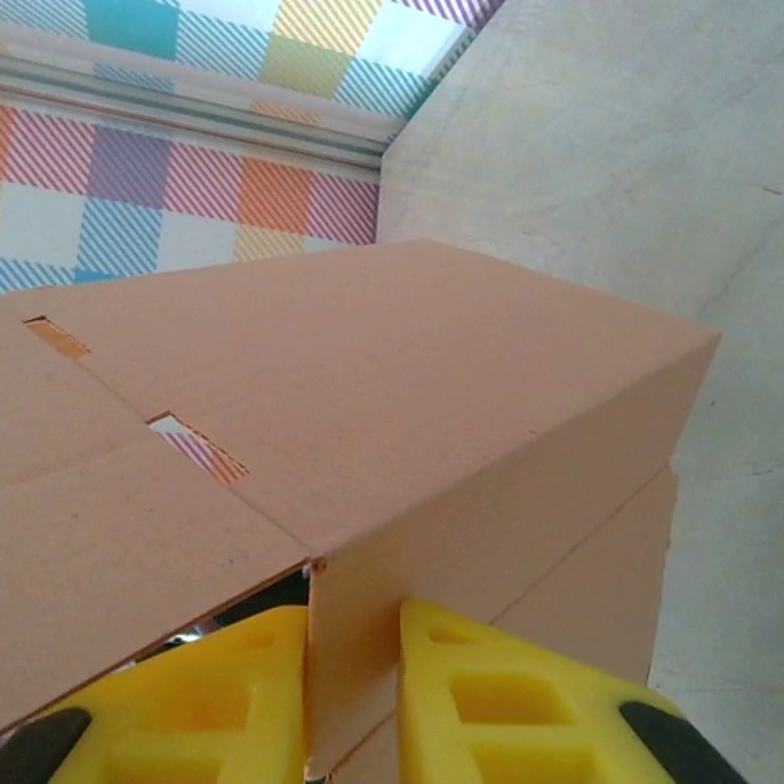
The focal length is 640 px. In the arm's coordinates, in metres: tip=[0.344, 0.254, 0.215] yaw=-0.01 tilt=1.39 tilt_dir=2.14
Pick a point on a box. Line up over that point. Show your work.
Box: at (410, 417)
Going straight down, the gripper lands at: (350, 636)
Gap right in the picture ≈ 0.003 m
Gap up in the picture ≈ 0.036 m
Picture right, in the arm's axes = (cos(yaw), sin(yaw)) = (cos(-0.01), sin(-0.01)) = (1.000, -0.010)
Picture up, in the arm's axes = (-sin(yaw), cos(yaw)) = (0.010, 1.000)
Move = gap right × picture right + gap up × picture up = 0.003 × (1.000, -0.010) + 0.036 × (0.010, 1.000) = (0.003, 0.036) m
New position = tip + move = (0.344, 0.254) + (0.003, 0.036) = (0.347, 0.290) m
Length of the move = √(0.003² + 0.036²) = 0.036 m
Already lined up (within 0.02 m)? 0.036 ≥ 0.02, so no
